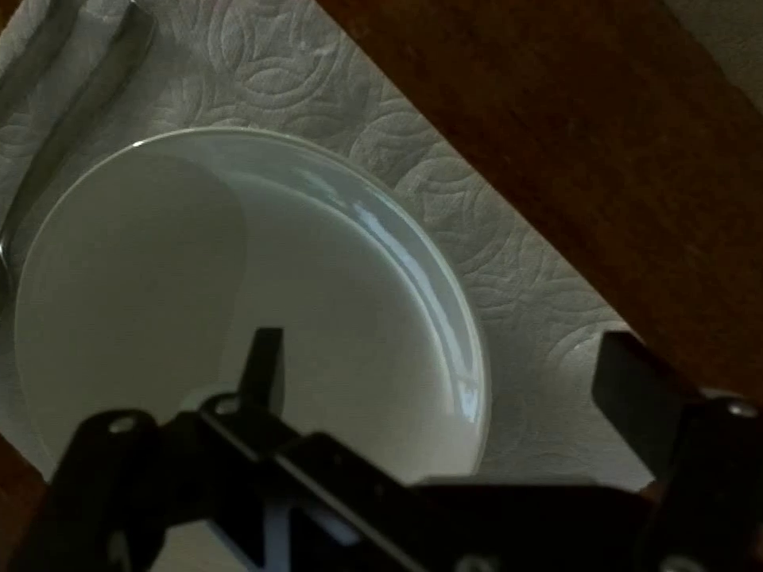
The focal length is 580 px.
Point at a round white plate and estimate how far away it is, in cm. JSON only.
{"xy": [222, 235], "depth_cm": 26.1}
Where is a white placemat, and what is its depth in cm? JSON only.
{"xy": [257, 64], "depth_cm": 24.8}
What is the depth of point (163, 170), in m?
0.24
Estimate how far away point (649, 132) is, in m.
0.23
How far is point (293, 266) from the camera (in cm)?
26.0
